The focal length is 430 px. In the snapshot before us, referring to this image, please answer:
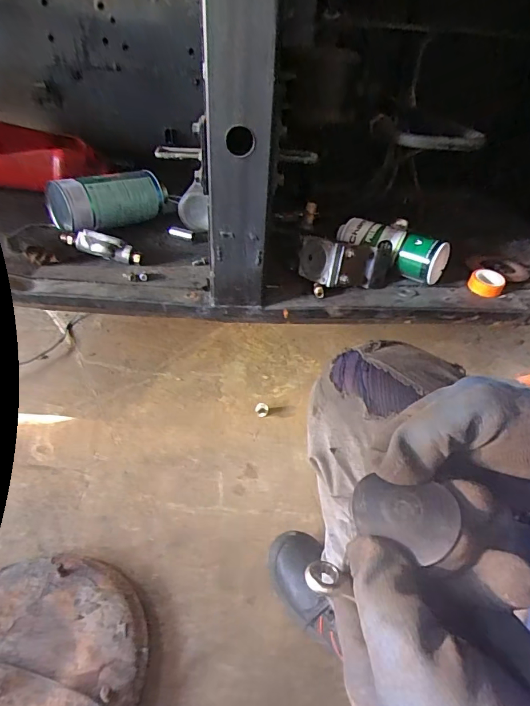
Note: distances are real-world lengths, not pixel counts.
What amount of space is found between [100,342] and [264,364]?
43.1cm

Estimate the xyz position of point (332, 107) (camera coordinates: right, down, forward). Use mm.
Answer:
(129, -468, 809)

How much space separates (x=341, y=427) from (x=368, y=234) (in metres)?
0.395

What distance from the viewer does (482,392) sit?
0.224 m

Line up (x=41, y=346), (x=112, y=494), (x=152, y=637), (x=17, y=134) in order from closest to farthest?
(x=152, y=637)
(x=112, y=494)
(x=17, y=134)
(x=41, y=346)

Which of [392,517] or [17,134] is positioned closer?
[392,517]

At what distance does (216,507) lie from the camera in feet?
2.501

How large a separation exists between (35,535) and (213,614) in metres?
0.317

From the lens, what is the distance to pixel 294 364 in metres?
1.111

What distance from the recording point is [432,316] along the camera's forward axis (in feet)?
2.020

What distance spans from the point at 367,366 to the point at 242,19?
1.307ft

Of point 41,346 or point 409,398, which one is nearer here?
point 409,398

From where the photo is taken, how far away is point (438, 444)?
8.35 inches

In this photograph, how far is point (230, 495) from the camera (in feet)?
2.576

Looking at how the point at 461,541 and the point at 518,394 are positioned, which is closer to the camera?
the point at 461,541

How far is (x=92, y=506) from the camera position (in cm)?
74.5

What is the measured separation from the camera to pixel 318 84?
0.751 metres

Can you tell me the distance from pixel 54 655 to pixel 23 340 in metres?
0.747

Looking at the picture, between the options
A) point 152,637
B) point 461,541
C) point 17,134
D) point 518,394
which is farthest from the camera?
point 17,134

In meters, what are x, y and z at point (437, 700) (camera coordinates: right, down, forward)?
(0.058, 0.118, 0.144)

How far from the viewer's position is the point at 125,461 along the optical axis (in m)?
0.824

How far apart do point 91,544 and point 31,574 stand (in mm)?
91

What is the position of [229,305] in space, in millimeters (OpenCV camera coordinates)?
(-50, -65, 591)
